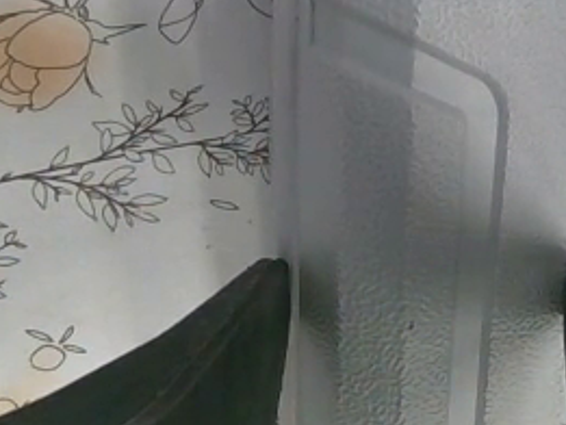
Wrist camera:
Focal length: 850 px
Give me the depth of the spot at x=423, y=267. Tell me briefly.
Its depth is about 13.1 cm.
nearer the camera? the spot at x=426, y=72 or the spot at x=239, y=226
Tell me briefly.
The spot at x=426, y=72 is closer.
Of the two, the spot at x=421, y=18 and the spot at x=202, y=161, which is closest to the camera? Tell me briefly.
The spot at x=421, y=18 sits closer.
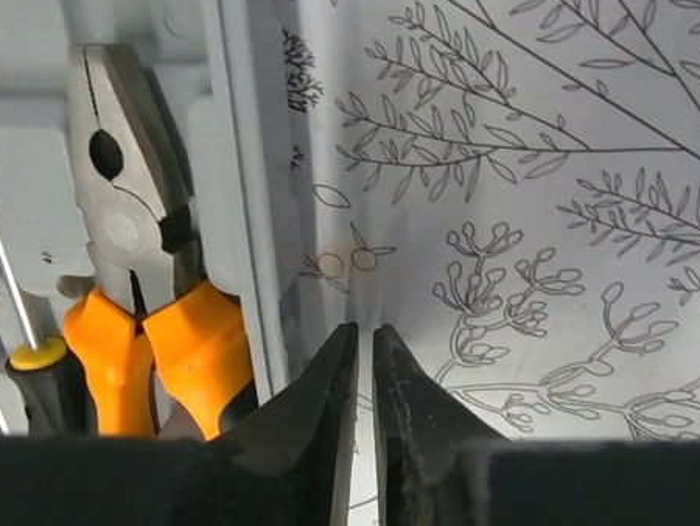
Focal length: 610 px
Give me the depth of the spot at x=537, y=284. Tell me briefly.
Its depth is about 13.2 cm.
Of the two, the spot at x=25, y=515 and the spot at x=459, y=240, which is closest to the camera? Tell me briefly.
The spot at x=25, y=515 sits closer.
